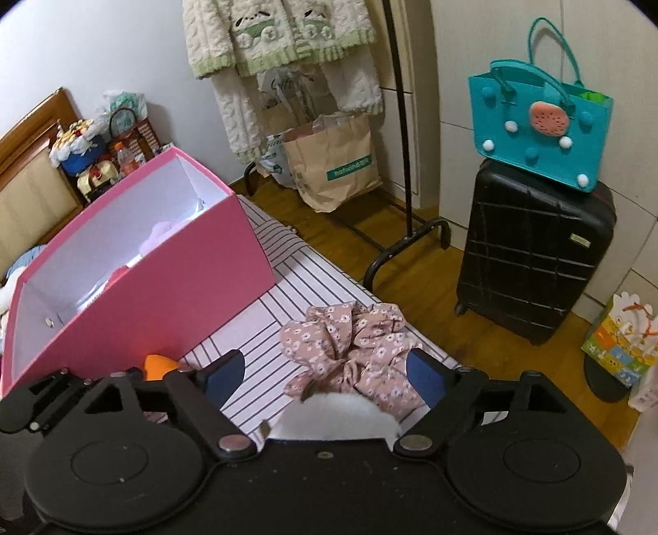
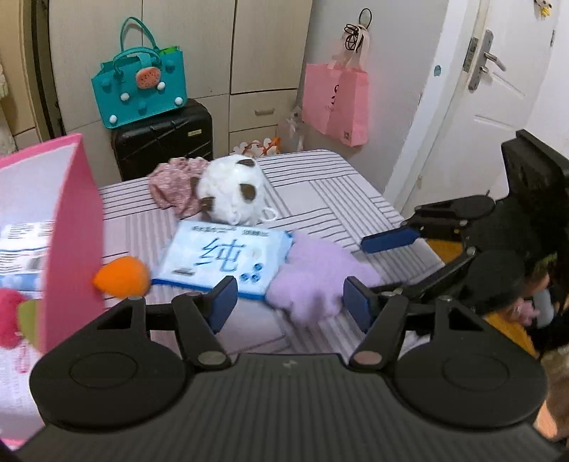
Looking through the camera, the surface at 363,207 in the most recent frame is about 36.5cm away.
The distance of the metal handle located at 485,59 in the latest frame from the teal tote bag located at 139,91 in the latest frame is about 108.7cm.
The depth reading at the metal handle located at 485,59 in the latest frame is 53.3cm.
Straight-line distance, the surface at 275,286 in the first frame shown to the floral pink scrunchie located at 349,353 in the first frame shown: 12.1cm.
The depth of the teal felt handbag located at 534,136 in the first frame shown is 45.4cm.
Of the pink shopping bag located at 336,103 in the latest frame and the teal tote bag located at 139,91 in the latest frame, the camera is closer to the teal tote bag.
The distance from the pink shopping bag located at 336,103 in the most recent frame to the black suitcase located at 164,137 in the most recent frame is 59.9cm.
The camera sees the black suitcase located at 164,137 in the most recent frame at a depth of 76.9cm.
